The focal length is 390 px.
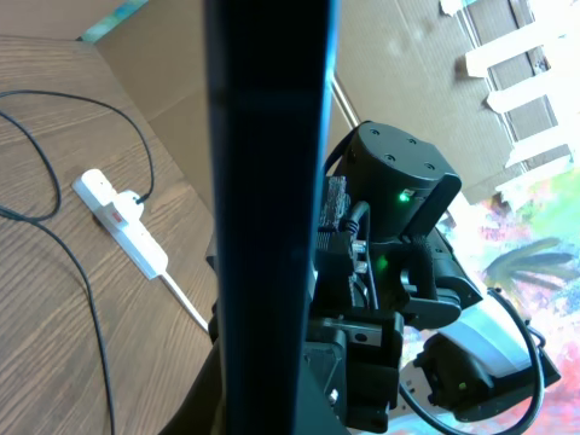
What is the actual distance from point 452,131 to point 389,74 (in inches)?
8.15

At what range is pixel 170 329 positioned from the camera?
650 millimetres

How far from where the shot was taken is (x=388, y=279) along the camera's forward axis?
0.276 m

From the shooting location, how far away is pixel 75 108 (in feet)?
2.301

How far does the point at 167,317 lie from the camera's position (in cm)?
65.6

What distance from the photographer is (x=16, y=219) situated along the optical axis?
0.470m

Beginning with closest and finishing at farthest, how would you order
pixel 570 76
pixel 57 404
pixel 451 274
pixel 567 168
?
pixel 451 274 → pixel 57 404 → pixel 570 76 → pixel 567 168

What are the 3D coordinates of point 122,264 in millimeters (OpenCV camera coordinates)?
(-270, 75, 616)

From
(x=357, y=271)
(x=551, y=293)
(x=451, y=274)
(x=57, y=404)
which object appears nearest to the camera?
(x=357, y=271)

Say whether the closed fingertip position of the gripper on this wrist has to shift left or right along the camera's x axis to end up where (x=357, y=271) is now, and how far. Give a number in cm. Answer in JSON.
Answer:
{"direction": "right", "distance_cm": 3.5}

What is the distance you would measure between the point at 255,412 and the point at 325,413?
0.011m

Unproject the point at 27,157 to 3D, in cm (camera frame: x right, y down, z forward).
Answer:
(-37.7, -8.6, 53.7)

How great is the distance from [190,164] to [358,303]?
0.865 meters

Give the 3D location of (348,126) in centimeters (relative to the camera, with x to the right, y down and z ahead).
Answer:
(13.9, -22.0, 95.7)

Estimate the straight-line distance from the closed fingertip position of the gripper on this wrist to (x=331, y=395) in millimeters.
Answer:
101

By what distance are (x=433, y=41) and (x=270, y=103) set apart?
0.980 metres

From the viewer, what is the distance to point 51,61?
701 mm

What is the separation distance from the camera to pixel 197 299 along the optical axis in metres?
0.770

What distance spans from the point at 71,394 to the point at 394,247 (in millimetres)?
400

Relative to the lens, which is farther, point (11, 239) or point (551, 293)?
point (551, 293)

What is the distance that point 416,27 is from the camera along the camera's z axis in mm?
876

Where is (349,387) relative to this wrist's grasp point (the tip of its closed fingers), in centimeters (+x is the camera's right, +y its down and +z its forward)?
(3.7, 5.3, 10.8)

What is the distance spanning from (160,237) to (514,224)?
894 mm

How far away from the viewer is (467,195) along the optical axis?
3.364 feet

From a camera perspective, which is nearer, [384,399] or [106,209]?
[384,399]

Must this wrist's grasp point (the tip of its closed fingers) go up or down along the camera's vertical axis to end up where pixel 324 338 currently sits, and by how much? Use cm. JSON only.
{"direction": "down", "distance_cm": 2.4}

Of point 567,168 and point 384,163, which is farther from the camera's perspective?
point 567,168
